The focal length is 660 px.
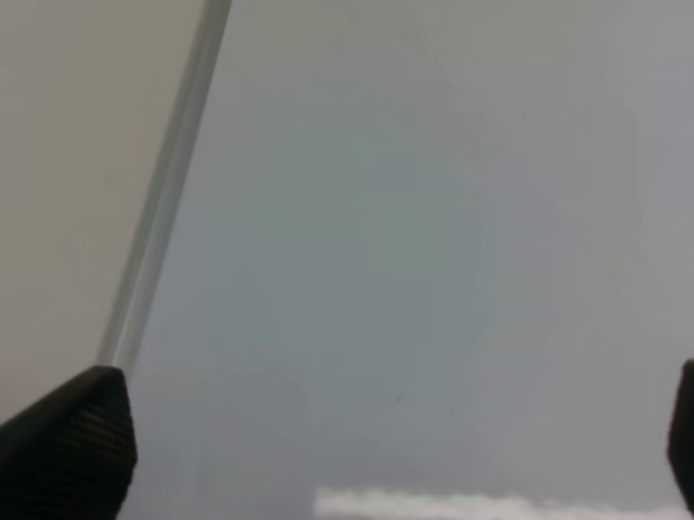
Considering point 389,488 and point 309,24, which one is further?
point 309,24

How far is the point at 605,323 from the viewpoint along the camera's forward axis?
0.369 meters

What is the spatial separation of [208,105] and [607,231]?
0.268 meters

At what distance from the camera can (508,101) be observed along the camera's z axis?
0.431 m

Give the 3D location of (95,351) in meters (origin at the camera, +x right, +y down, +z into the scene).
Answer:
(-0.148, 0.050, 0.382)

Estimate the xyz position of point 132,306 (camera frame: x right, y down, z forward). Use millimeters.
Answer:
(-130, 25, 391)

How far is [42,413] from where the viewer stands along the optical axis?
0.336 feet

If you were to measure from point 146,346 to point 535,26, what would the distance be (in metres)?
0.331

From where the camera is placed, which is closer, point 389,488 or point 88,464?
point 88,464

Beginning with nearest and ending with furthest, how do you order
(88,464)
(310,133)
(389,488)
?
(88,464)
(389,488)
(310,133)

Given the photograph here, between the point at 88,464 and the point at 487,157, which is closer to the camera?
the point at 88,464

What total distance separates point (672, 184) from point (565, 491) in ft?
0.644

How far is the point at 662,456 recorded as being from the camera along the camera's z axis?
1.120 ft

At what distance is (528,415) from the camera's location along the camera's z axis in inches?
13.84

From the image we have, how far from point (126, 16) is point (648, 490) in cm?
45.7

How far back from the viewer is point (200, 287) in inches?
15.43

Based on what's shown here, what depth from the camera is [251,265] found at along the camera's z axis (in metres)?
0.395

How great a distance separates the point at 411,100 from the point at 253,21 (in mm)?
133

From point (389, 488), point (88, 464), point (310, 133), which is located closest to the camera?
point (88, 464)

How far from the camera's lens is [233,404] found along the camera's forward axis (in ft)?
1.188

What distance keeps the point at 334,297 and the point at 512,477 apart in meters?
0.136

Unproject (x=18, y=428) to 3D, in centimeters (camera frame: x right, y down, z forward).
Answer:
(-5.0, 2.4, 9.8)

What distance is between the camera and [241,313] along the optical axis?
383mm
